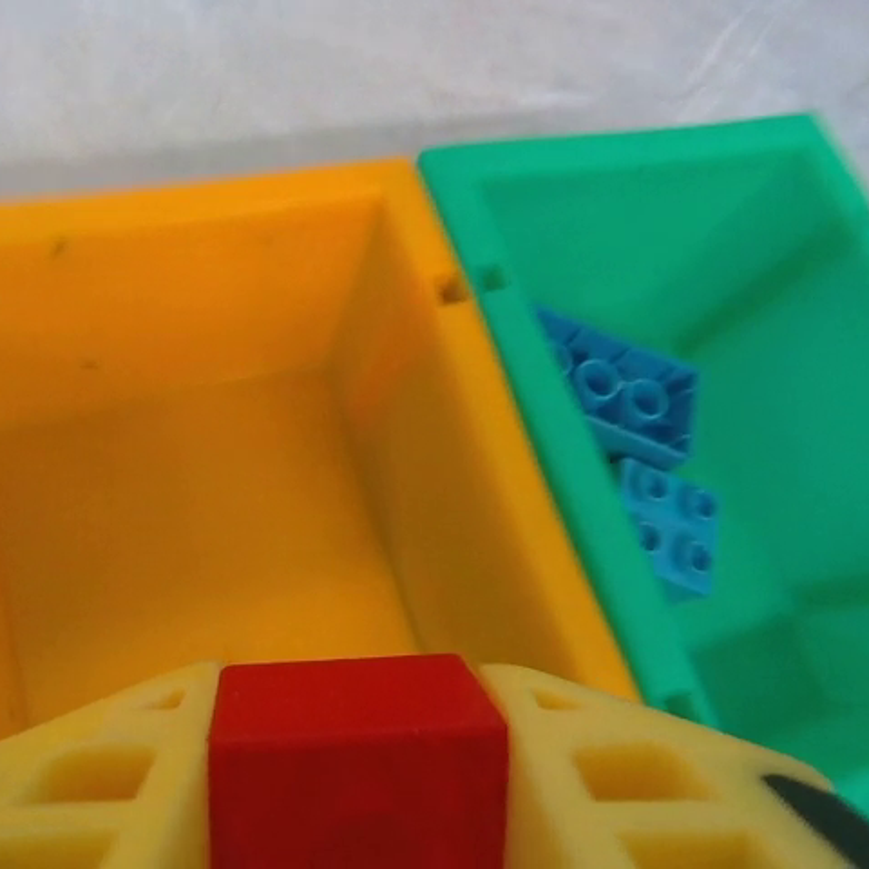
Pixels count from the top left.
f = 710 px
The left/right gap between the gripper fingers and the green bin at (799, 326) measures 0.126 metres right.
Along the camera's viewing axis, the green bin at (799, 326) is 0.200 metres out.
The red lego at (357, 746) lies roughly 0.023 metres from the fingertips.
